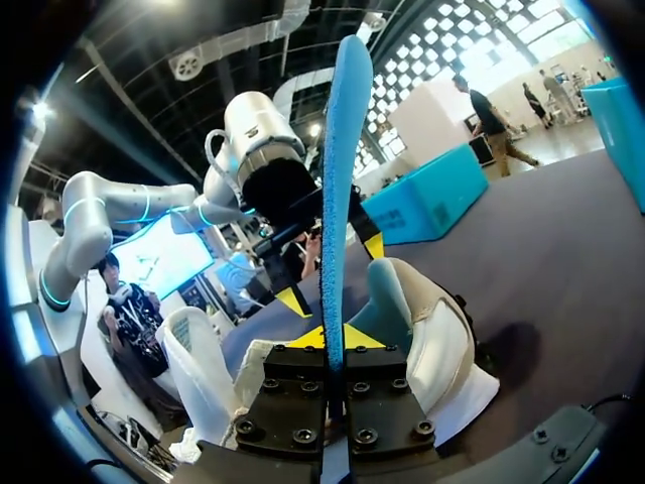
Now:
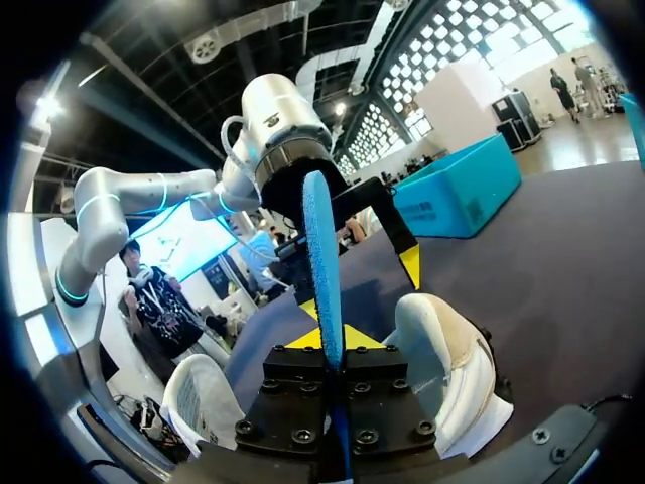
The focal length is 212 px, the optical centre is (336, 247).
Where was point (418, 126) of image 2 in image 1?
[392, 146]
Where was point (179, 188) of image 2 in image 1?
[161, 200]
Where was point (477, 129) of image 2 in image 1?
[449, 145]
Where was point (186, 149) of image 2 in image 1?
[164, 168]
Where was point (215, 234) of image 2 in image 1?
[192, 253]
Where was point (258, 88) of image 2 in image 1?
[239, 104]
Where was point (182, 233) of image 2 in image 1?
[161, 251]
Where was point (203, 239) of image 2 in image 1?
[180, 259]
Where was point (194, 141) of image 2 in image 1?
[171, 161]
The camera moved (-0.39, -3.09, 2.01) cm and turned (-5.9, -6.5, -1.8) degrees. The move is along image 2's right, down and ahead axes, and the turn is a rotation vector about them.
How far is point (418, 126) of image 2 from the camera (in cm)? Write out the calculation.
Match in image 1: (392, 146)
Lens distortion: too large to triangulate
Depth by eye ≈ 572.4 cm
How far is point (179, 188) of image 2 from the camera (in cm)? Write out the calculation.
Match in image 1: (161, 200)
Lens distortion: too large to triangulate
Depth by eye ≈ 45.9 cm
